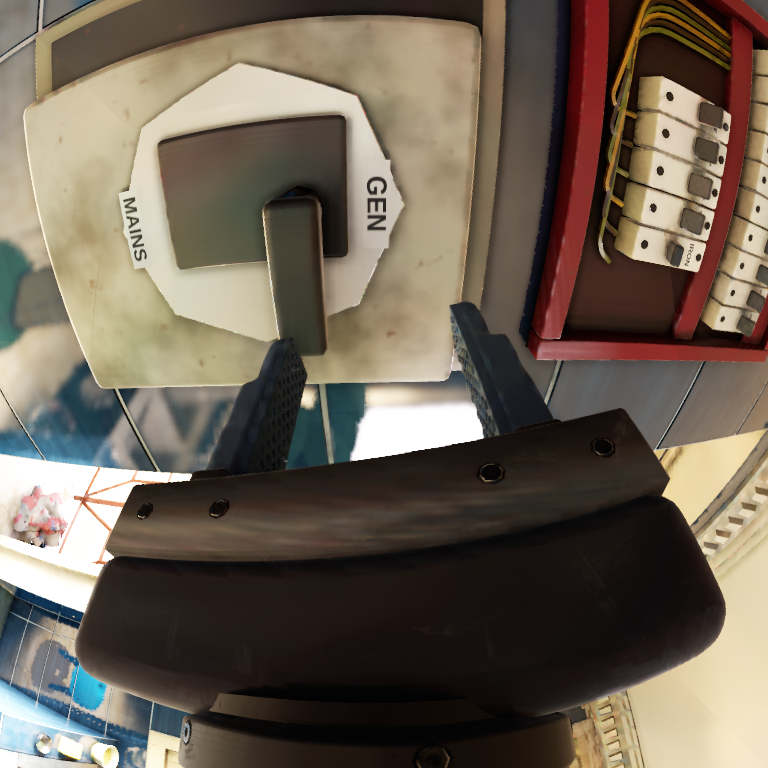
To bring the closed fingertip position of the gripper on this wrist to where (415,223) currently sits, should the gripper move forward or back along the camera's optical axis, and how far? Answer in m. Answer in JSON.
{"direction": "forward", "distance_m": 0.042}

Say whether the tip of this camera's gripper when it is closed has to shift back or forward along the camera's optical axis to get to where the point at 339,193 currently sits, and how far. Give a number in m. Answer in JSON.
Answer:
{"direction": "forward", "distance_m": 0.023}

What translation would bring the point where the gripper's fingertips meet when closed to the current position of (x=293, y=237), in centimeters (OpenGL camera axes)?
(-3.7, 4.8, -0.5)

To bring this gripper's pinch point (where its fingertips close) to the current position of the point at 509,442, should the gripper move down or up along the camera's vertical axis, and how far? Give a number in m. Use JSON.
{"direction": "down", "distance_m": 0.028}

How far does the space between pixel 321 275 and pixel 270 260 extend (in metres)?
0.026

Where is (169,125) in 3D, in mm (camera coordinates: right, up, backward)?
(-115, 138, -144)

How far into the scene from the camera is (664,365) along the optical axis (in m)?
0.304

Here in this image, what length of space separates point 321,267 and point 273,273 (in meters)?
0.023

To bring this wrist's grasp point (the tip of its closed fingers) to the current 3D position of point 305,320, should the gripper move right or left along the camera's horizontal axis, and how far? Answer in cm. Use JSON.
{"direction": "left", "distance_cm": 3.5}

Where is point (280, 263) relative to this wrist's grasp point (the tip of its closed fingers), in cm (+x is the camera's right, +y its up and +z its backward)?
(-4.4, 3.8, -1.2)

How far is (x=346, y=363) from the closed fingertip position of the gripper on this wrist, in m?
0.100

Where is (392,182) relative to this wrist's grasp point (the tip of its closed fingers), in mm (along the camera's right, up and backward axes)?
(8, 88, -25)

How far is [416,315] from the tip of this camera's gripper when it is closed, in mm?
86

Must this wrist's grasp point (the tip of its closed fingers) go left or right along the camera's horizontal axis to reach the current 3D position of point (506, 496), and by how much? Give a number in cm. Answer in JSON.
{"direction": "right", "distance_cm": 2.3}

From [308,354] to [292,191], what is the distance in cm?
8.4

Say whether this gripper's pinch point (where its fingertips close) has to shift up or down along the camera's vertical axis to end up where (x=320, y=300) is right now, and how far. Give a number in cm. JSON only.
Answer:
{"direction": "up", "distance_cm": 2.3}

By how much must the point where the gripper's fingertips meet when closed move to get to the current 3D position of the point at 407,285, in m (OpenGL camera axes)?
(0.018, 0.041, -0.065)

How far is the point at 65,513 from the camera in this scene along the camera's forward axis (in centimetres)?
154.5

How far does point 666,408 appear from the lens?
34.2 centimetres

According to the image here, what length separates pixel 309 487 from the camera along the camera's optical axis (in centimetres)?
6.5
